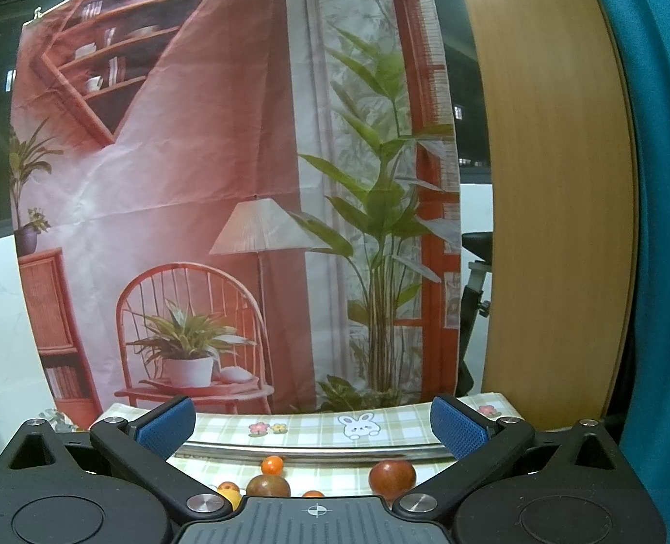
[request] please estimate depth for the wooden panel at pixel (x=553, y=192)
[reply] 58.1 cm
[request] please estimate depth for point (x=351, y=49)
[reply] 77.3 cm
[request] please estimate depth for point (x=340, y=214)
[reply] 84.3 cm
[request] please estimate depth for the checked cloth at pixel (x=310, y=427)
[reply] 66.9 cm
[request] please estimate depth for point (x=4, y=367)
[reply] 97.0 cm
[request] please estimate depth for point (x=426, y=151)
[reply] 83.0 cm
